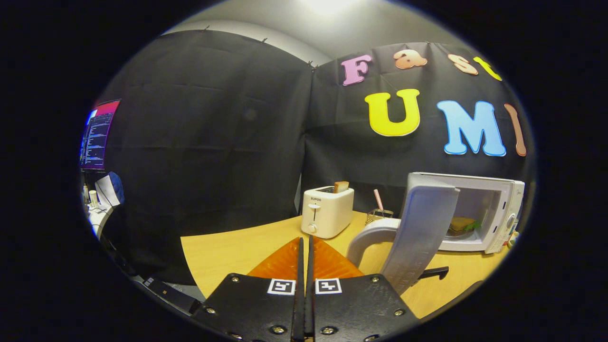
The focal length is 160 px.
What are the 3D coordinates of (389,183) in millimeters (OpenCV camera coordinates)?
(386, 34, 664)

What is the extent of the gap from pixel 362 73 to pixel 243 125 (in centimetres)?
84.9

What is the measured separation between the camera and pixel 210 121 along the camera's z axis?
639 mm

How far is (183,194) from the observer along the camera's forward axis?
1.929 ft

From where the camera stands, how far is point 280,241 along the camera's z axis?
0.395 metres

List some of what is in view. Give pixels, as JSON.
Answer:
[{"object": "microwave", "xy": [494, 208]}]

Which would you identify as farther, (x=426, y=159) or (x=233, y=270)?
(x=426, y=159)

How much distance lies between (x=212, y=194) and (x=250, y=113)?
556mm

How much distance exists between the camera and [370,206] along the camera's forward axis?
733 millimetres

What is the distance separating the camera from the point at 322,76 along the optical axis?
100.5 centimetres

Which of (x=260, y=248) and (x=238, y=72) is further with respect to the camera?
(x=238, y=72)

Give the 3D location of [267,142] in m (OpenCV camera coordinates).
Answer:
(-0.239, -0.236, 0.872)

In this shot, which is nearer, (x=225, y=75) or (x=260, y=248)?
(x=260, y=248)

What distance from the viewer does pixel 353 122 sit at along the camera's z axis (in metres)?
0.800

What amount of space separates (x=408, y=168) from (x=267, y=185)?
0.761 metres

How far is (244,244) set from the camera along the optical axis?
1.172 feet

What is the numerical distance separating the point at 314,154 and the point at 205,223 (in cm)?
81.0

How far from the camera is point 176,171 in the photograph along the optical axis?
0.556 meters
